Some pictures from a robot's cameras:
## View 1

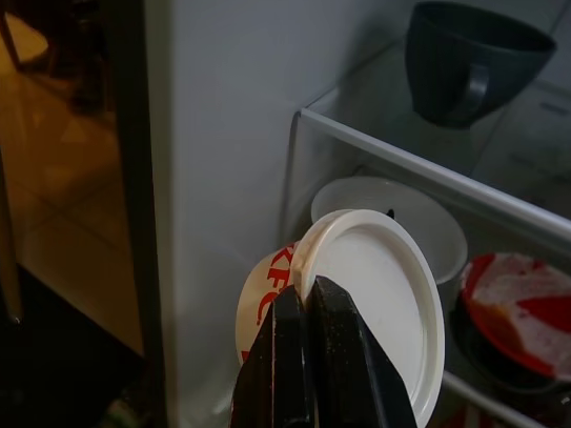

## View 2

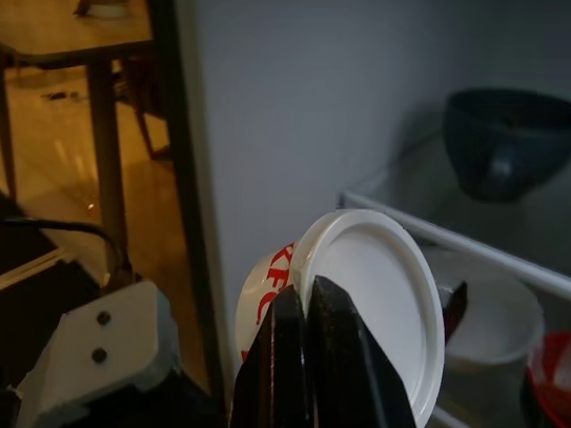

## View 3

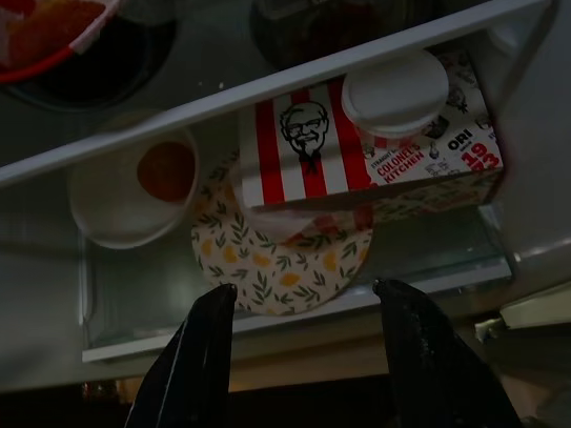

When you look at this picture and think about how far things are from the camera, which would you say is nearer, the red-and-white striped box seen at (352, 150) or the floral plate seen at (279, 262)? red-and-white striped box
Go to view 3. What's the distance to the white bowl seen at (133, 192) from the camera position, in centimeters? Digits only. 46.0
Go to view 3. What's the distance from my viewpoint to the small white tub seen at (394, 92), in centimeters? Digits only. 29.7
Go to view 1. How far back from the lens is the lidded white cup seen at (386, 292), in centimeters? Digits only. 15.2
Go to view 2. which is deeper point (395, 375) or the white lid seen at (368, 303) white lid seen at (368, 303)
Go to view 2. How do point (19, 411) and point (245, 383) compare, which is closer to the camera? point (245, 383)
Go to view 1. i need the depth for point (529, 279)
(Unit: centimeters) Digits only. 41.2
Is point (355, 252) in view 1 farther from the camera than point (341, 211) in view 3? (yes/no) no
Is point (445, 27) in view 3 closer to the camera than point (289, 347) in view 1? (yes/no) no
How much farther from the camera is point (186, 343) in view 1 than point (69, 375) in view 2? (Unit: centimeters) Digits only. 21.3
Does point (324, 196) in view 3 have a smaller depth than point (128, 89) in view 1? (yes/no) no
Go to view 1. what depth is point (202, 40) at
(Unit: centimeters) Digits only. 20.0
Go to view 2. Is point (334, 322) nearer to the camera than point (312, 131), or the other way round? point (334, 322)
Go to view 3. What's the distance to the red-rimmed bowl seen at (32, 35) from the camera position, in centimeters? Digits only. 22.0
